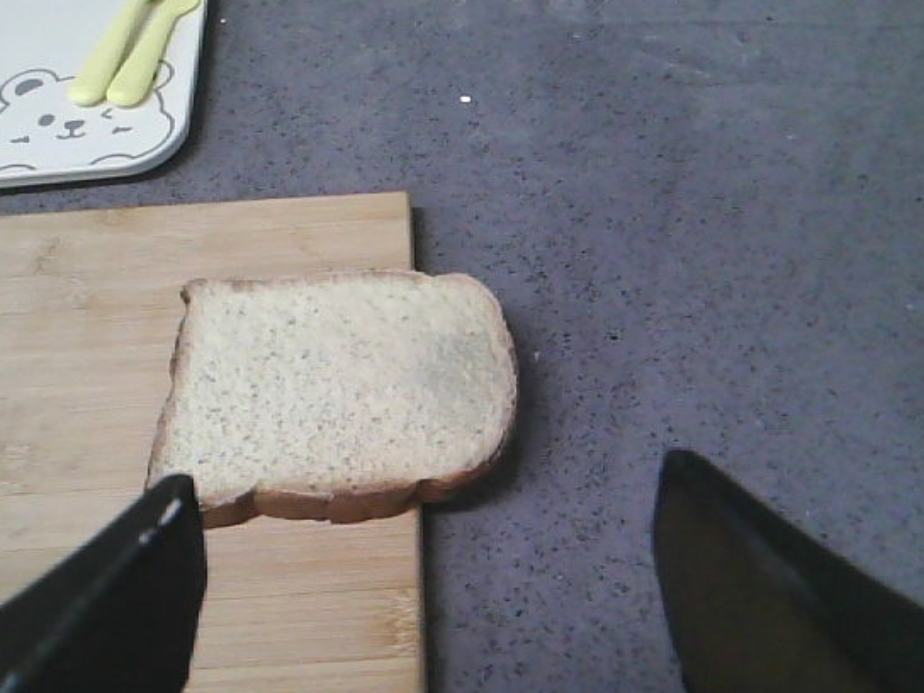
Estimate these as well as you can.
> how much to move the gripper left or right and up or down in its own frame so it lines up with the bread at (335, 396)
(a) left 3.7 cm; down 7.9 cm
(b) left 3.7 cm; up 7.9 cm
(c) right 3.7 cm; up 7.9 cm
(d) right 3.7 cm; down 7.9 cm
(a) left 3.7 cm; down 7.9 cm
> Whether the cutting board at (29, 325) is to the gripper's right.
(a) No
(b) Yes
(a) No
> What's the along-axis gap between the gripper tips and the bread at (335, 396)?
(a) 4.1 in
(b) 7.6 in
(b) 7.6 in
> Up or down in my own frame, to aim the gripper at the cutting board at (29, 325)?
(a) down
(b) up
(a) down
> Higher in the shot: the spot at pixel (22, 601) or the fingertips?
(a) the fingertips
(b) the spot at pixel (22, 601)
(a) the fingertips
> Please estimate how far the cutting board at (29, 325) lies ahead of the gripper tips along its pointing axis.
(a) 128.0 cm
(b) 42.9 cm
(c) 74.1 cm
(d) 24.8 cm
(d) 24.8 cm
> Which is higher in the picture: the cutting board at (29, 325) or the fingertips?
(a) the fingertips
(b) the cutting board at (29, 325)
(b) the cutting board at (29, 325)
